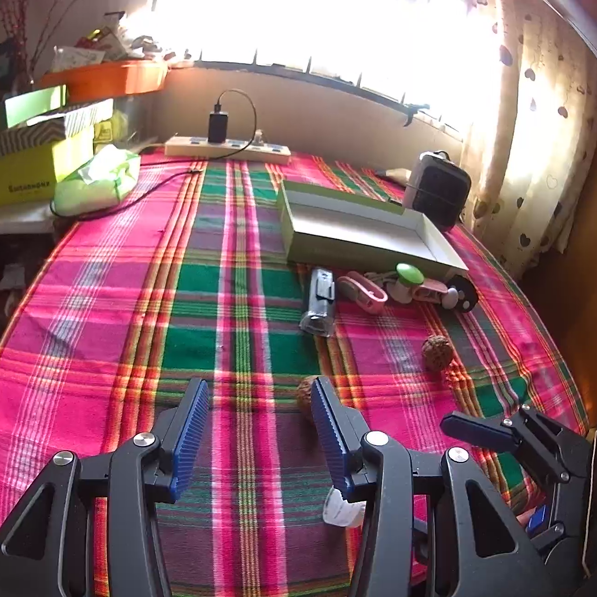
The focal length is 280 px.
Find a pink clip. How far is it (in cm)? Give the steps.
Location: (356, 287)
Endpoints: (340, 276), (383, 306)
Size in the image = √((383 - 340)² + (306 - 276)²) = 52 px
True size ≈ 4.9 cm
Depth = focal length × true size / size in the image = 280 × 4.9 / 52 = 26.4 cm
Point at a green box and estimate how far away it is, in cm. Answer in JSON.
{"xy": [331, 228], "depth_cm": 35.0}
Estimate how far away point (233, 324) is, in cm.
21.9
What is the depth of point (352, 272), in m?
0.266
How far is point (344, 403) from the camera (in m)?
0.185
